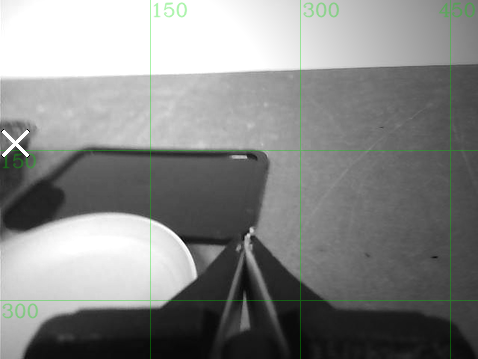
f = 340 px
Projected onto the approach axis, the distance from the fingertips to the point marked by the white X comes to 10.3 inches.
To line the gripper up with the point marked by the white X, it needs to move 10.1 inches left.
